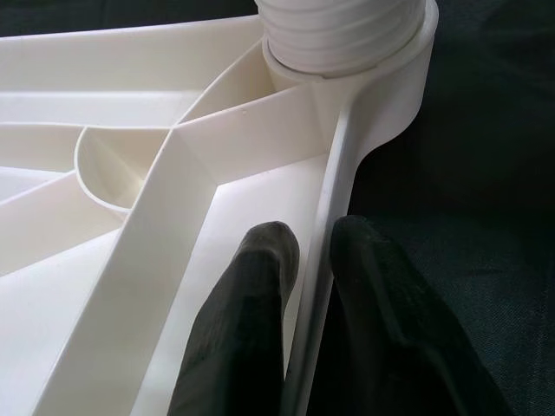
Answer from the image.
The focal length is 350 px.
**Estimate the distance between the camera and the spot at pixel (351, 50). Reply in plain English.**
The camera is separated from the spot at pixel (351, 50) by 10.0 cm.

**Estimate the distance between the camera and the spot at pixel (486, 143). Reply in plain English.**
The camera is separated from the spot at pixel (486, 143) by 12.1 cm.

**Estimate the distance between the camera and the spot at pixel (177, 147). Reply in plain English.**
The camera is separated from the spot at pixel (177, 147) by 13.2 cm.

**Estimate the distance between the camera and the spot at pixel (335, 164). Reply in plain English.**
The camera is separated from the spot at pixel (335, 164) by 9.8 cm.

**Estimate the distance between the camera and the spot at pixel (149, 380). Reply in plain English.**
The camera is separated from the spot at pixel (149, 380) by 12.0 cm.

